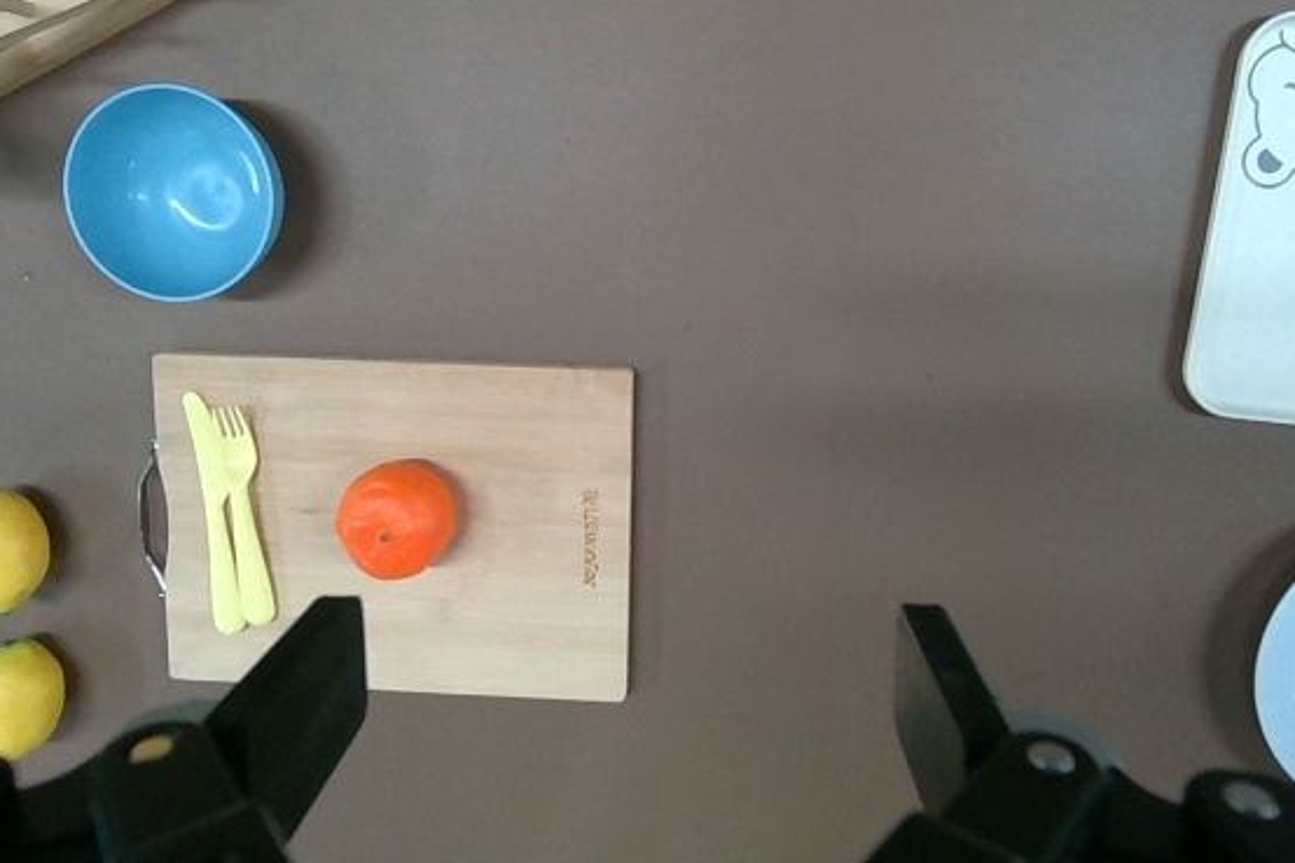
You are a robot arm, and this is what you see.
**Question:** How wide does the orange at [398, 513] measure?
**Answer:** 73 millimetres

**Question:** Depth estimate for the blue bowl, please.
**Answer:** 594 millimetres

